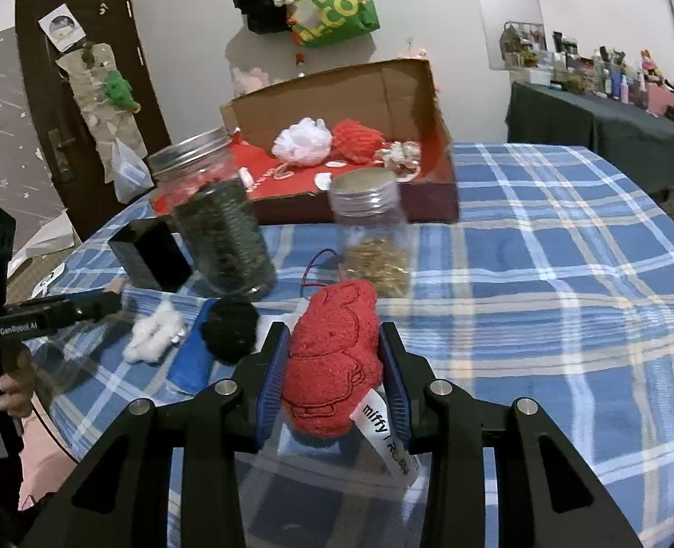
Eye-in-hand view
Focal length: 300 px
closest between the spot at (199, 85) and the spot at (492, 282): the spot at (492, 282)
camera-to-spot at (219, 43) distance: 1032 mm
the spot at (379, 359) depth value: 108 mm
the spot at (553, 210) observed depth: 223 mm
